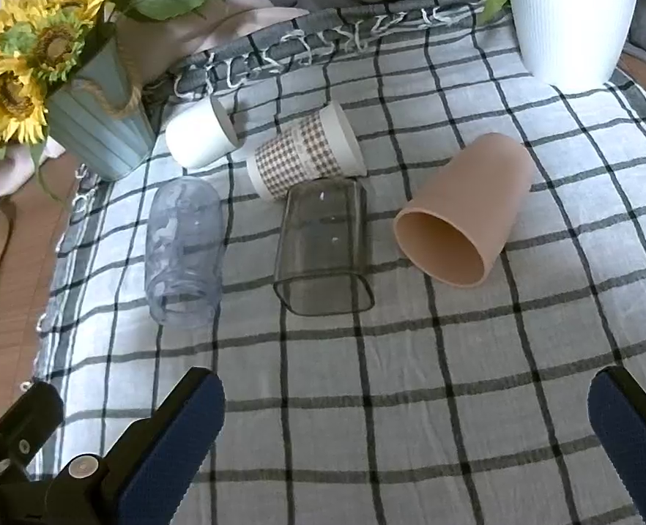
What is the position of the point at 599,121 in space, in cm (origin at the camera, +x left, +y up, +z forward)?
(-26.3, 13.7, 36.0)

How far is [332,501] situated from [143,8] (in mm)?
508

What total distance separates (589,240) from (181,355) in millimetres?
344

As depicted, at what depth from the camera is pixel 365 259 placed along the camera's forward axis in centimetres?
35.3

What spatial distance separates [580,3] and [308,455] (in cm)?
43.4

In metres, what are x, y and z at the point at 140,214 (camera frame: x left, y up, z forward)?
(0.211, 0.052, 0.486)

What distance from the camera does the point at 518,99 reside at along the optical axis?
410 millimetres

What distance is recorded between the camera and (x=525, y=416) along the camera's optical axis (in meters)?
0.25

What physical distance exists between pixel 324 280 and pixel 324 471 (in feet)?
0.48

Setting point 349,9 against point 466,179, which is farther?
point 349,9

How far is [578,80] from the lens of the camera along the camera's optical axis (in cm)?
38.5

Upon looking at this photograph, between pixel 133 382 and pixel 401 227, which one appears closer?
pixel 401 227

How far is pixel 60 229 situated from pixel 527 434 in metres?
0.59

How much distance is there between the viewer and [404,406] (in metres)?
0.29

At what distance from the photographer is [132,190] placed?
0.52 metres

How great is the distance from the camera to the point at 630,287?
0.27 meters

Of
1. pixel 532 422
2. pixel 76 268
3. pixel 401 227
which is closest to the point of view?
pixel 532 422

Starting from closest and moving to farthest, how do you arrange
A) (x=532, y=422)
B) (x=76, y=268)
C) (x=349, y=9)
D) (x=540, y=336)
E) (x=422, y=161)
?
(x=532, y=422), (x=540, y=336), (x=422, y=161), (x=76, y=268), (x=349, y=9)

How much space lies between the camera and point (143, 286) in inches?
16.59

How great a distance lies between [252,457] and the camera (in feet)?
0.98

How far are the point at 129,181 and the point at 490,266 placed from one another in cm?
45.0

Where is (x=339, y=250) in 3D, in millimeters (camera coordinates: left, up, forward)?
(-12, 9, 332)

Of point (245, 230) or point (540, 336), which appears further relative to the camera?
point (245, 230)
